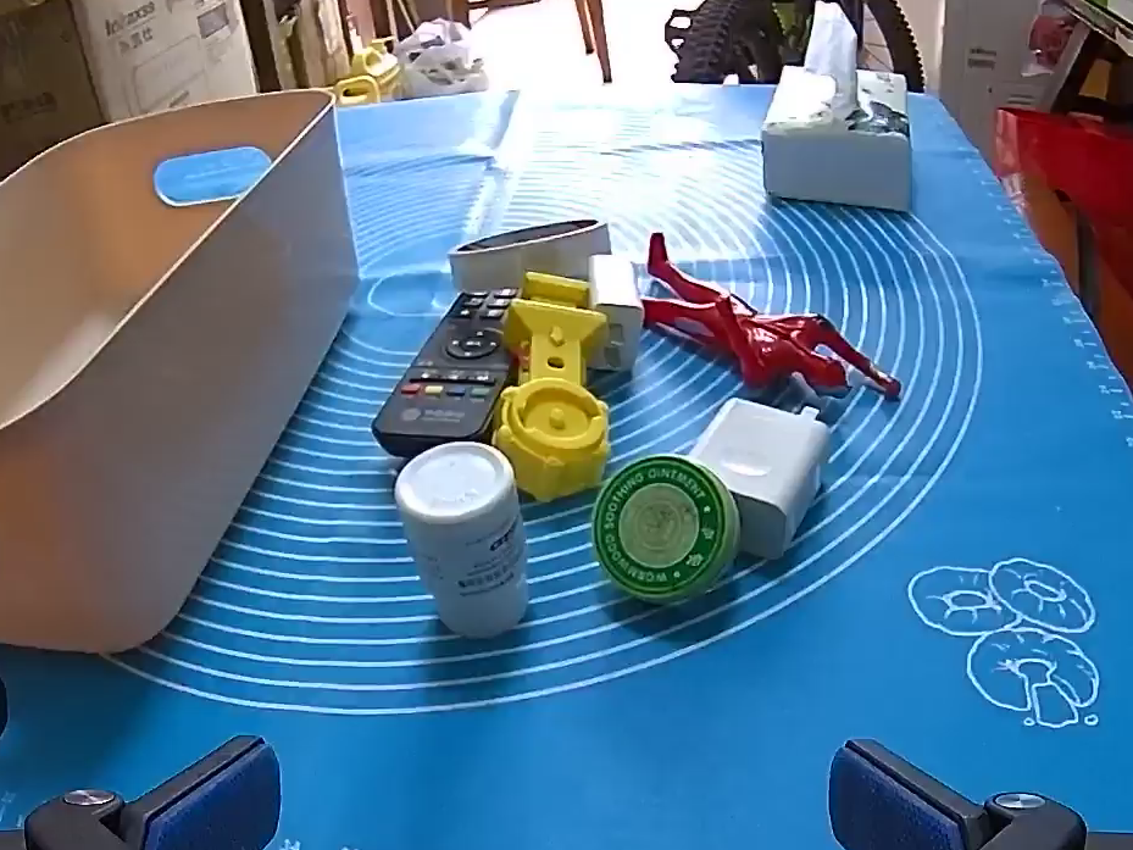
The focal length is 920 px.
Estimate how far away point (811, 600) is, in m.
0.302
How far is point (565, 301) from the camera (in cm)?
39.6
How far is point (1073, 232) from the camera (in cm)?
69.7
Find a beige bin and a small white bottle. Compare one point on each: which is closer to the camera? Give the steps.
Beige bin: at (26, 445), depth ≈ 23.1 cm
Small white bottle: at (460, 489), depth ≈ 27.1 cm
Comparison: 23.1 < 27.1
Closer to the camera: beige bin
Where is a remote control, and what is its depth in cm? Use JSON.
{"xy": [446, 395], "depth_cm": 36.6}
